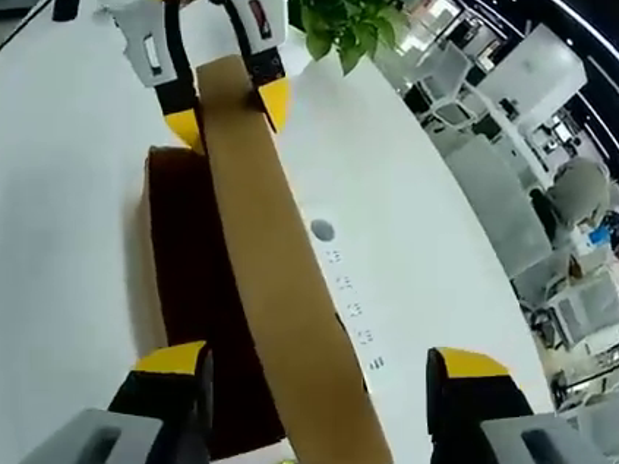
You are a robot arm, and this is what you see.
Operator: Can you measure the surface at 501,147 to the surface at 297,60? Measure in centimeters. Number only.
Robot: 263.9
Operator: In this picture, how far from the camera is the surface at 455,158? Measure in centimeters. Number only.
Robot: 91.7
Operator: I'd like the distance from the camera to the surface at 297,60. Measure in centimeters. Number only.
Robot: 65.3
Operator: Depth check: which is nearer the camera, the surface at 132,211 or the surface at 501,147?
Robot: surface at 132,211
